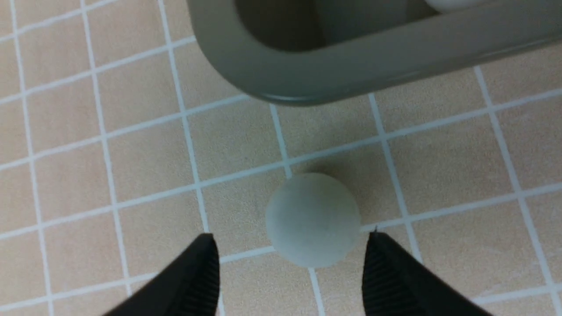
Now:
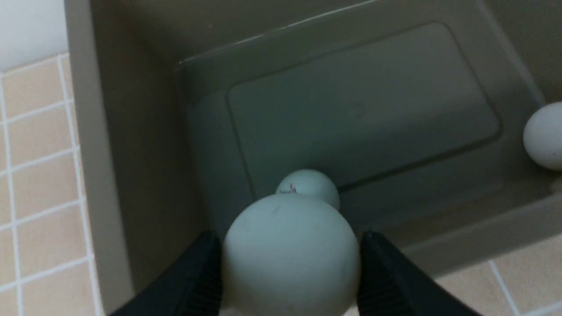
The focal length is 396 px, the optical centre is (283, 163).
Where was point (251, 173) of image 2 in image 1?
out of view
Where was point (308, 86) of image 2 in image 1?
out of view
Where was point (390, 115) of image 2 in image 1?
out of view
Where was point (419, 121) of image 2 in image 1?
out of view
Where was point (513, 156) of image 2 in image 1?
out of view
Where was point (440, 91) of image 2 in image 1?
out of view
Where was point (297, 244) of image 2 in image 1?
moved
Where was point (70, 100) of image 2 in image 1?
out of view
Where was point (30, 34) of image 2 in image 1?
out of view
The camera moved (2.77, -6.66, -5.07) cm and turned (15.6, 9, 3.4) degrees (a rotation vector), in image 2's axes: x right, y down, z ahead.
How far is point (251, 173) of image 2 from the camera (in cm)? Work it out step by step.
Same point in image 1: out of view, so can't triangulate
Depth ~ 27.2 cm
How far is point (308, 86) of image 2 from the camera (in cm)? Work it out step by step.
Same point in image 1: out of view, so can't triangulate
Depth ~ 29.3 cm
